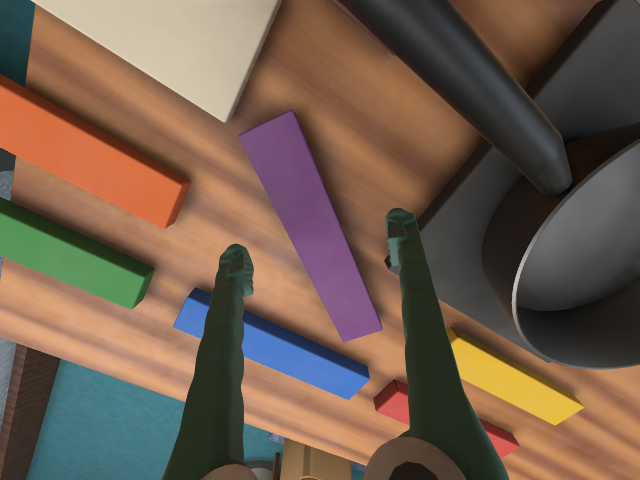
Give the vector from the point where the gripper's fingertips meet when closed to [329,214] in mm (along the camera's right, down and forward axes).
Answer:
(10, -22, 27)

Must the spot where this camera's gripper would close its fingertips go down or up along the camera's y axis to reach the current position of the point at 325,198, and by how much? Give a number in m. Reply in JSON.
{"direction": "up", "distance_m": 0.034}

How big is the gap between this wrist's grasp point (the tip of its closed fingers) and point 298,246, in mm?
42

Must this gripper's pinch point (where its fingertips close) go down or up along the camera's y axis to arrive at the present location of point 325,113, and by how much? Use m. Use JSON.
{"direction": "up", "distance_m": 0.099}

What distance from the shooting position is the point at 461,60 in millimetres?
87

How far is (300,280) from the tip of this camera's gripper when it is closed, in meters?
0.09

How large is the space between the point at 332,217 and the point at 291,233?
1.48 inches

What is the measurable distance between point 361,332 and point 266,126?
210 millimetres

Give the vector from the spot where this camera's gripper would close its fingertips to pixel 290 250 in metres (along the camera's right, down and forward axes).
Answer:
(-0.026, 0.009, 0.060)

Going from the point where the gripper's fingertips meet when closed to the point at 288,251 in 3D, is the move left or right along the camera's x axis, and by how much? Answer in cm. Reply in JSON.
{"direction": "left", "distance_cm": 2.8}

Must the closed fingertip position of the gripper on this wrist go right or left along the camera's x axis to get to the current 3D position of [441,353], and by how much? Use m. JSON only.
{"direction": "right", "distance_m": 0.034}

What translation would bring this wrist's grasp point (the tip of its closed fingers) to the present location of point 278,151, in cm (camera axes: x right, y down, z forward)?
(-2.9, -6.7, 0.7)

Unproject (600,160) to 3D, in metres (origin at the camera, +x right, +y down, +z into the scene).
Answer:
(0.147, -0.042, 0.127)

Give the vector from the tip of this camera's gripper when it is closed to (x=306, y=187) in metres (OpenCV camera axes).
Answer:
(-0.009, -0.042, 0.018)

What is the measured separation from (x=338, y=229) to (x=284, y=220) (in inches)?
1.81

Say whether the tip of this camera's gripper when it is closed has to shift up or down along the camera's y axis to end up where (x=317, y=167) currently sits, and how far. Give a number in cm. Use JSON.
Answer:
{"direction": "up", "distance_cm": 5.9}

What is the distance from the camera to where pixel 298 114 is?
0.19 metres

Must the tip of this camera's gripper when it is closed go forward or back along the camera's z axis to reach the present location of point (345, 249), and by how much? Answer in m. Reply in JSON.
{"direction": "forward", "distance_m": 0.040}

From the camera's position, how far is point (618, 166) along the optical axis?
0.17 m

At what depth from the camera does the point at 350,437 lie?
0.35 m
